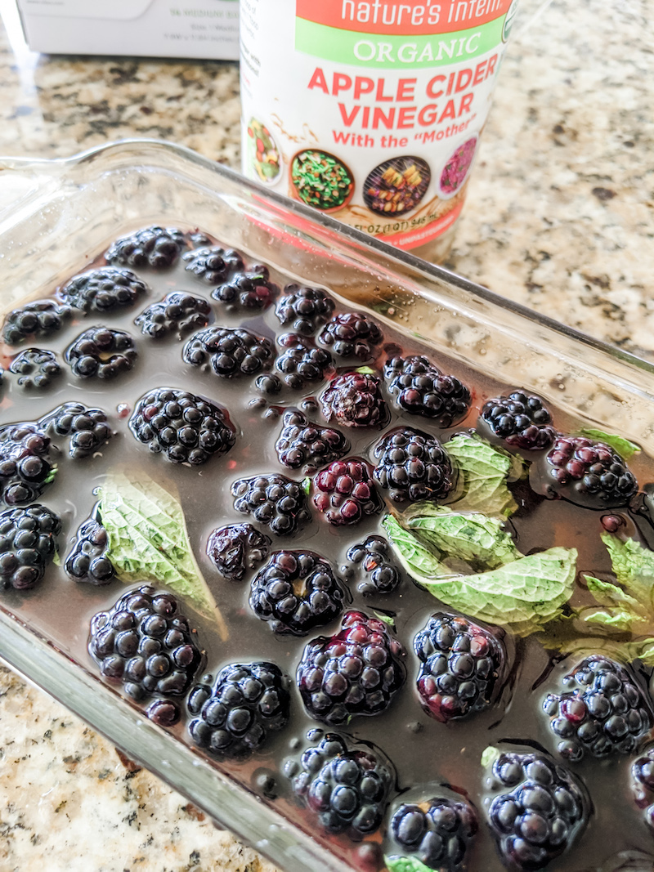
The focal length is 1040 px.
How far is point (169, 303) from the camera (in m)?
0.254
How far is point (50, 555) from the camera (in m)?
0.219
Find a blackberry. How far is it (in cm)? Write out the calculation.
Pixel: (351, 671)
Opposite edges: (307, 711), (391, 636)
Size in the image = √((391 − 307)² + (711 − 636)²) = 113 px
True size ≈ 2.1 cm
Depth = focal length × true size ÷ size in the image = 1040 × 2.1 ÷ 113 = 19.3 cm
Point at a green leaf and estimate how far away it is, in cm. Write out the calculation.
Pixel: (152, 538)
Opposite edges: (106, 476), (223, 637)
Size in the image = √((223 − 106)² + (637 − 476)²) = 199 px
True size ≈ 4.2 cm
Depth = focal length × true size ÷ size in the image = 1040 × 4.2 ÷ 199 = 21.9 cm
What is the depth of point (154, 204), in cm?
28.7
